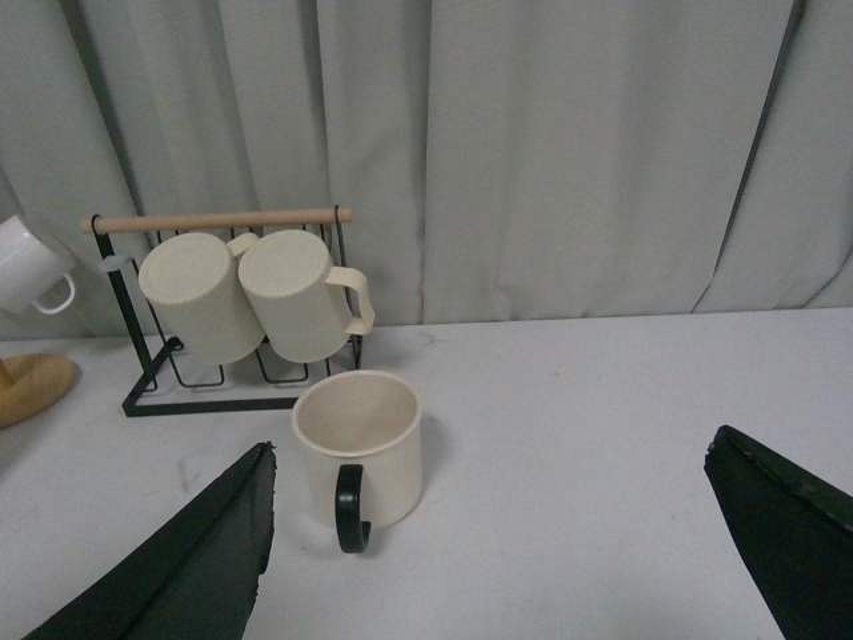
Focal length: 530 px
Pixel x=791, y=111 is 0.24 m above the table.
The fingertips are 0.26 m off the table.
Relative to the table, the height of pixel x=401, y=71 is 0.28 m.
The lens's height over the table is 0.33 m.
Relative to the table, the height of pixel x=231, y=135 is 0.23 m.
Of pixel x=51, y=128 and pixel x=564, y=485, pixel x=51, y=128 is higher.
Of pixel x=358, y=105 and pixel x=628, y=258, pixel x=358, y=105 is higher.
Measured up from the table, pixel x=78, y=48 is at 0.31 m.
